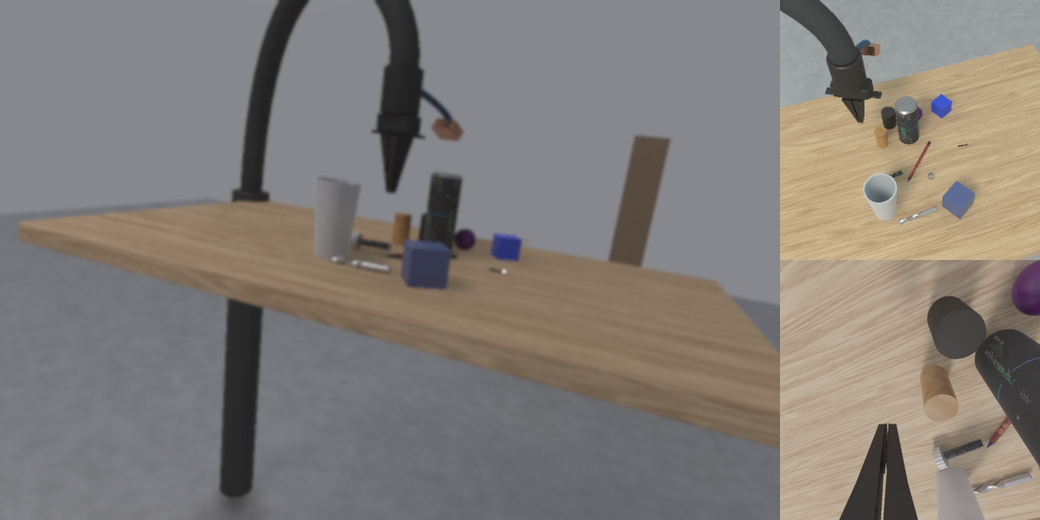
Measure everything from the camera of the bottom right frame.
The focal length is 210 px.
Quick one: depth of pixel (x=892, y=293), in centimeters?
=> about 18.0 cm
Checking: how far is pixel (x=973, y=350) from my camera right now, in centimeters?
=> about 15.6 cm
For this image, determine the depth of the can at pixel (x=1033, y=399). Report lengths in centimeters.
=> about 12.3 cm
